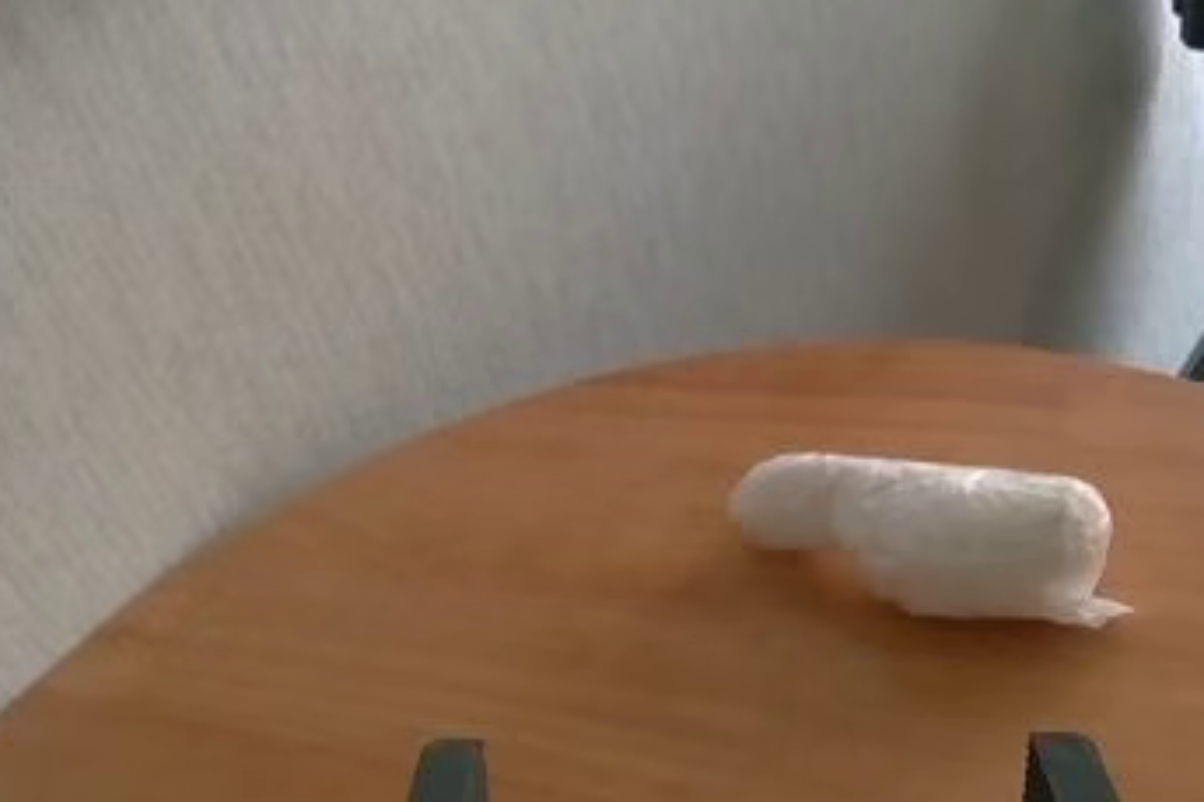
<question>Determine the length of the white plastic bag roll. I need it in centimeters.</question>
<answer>12.2 centimeters, roughly.</answer>
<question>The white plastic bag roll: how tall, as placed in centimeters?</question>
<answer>I'd say 4.4 centimeters.</answer>
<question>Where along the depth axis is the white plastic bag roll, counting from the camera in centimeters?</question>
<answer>Roughly 41.8 centimeters from the viewpoint.</answer>
